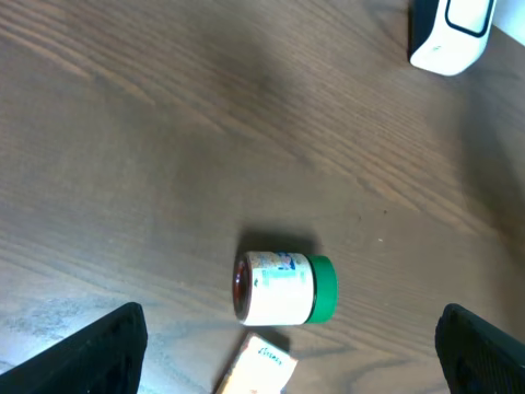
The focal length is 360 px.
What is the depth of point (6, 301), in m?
0.285
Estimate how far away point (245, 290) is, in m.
0.314
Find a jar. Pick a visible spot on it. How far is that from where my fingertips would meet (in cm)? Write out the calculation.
Where the fingertips would meet: pixel (285, 323), depth ≈ 9.5 cm
Jar: pixel (284, 282), depth ≈ 30.8 cm
Forward = object depth - fingertip depth = 30.8 - 9.5 = 21.3 cm
Right of the fingertips ≈ -0.3 cm
Down from the fingertips ≈ 4.0 cm
Total distance = √(forward² + right² + down²) = √(21.3² + (-0.3)² + 4.0²) = 21.7 cm
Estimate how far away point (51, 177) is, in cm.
30.8
